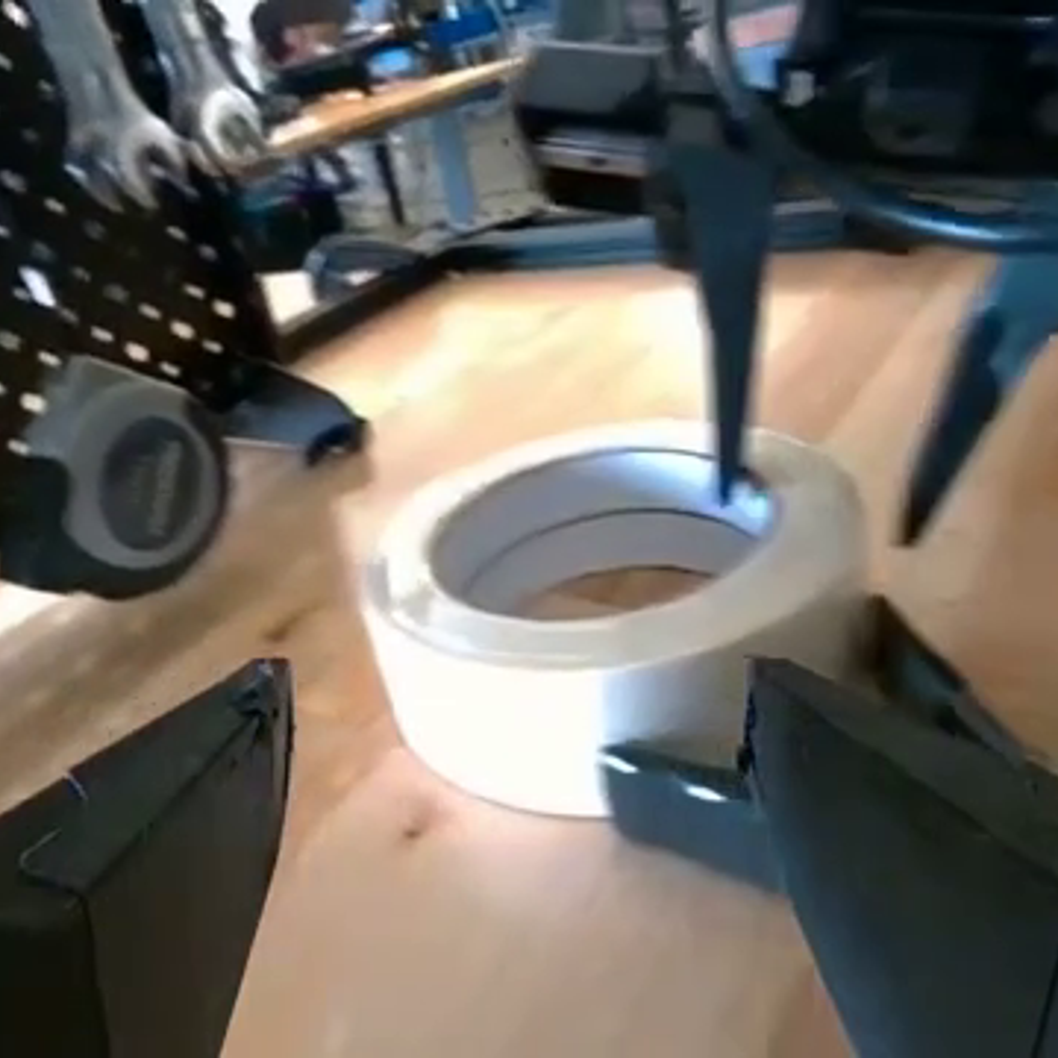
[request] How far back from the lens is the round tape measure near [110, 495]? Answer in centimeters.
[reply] Approximately 26.5 cm.
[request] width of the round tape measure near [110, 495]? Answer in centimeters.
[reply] Something like 5.8 cm.
